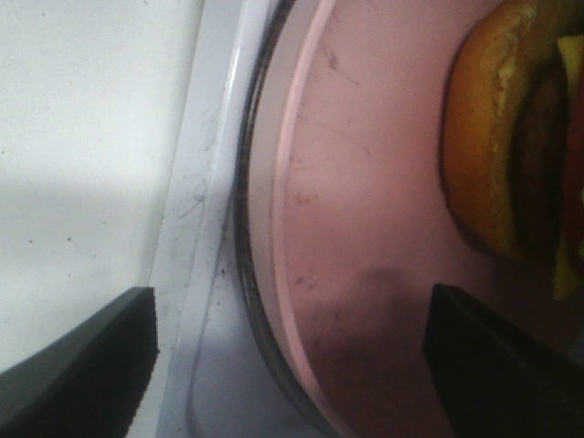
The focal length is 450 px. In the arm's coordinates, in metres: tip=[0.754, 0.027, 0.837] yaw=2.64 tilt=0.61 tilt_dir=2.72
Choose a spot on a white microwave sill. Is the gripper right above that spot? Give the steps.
White microwave sill: at (205, 227)
Going straight down, the gripper lands at: (242, 280)
Error right in the image ~ -0.010 m
Error up in the image ~ 0.018 m
Image right, in the arm's axes = (cos(yaw), sin(yaw)) = (cos(2.64), sin(2.64)) = (-0.877, 0.481)
Image up, in the arm's axes = (-sin(yaw), cos(yaw)) = (-0.481, -0.877)
Move = error right * image right + error up * image up = -0.010 * (-0.877, 0.481) + 0.018 * (-0.481, -0.877) = (0.000, -0.021) m
New position = tip + move = (0.754, 0.027) + (0.000, -0.021) = (0.754, 0.006) m
Distance to move = sqrt(0.000**2 + (-0.021)**2) = 0.021 m
Lined up (within 0.02 m)? 0.021 >= 0.02, so no
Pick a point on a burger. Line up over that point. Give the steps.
Burger: at (511, 136)
Going straight down, the gripper lands at: (242, 280)
Error right in the image ~ 0.084 m
Error up in the image ~ 0.042 m
Image right, in the arm's axes = (cos(yaw), sin(yaw)) = (cos(2.64), sin(2.64)) = (-0.877, 0.481)
Image up, in the arm's axes = (-sin(yaw), cos(yaw)) = (-0.481, -0.877)
Move = error right * image right + error up * image up = 0.084 * (-0.877, 0.481) + 0.042 * (-0.481, -0.877) = (-0.094, 0.004) m
New position = tip + move = (0.754, 0.027) + (-0.094, 0.004) = (0.660, 0.031) m
Distance to move = sqrt((-0.094)**2 + 0.004**2) = 0.094 m
Already lined up (within 0.02 m)? 0.094 >= 0.02, so no
